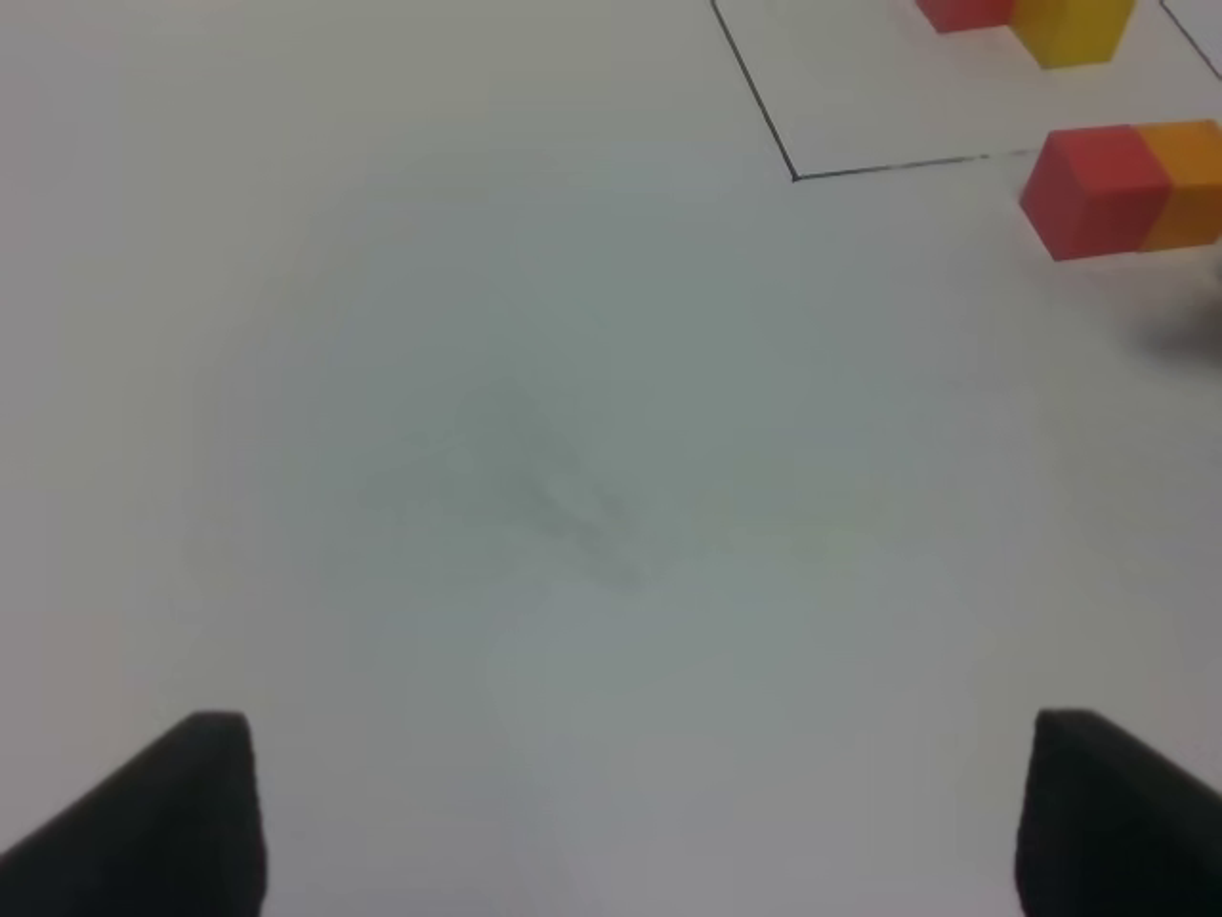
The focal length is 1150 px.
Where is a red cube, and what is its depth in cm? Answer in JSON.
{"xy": [1089, 188], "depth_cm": 42.8}
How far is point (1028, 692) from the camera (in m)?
0.344
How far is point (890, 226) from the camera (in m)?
0.458
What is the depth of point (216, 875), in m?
0.113
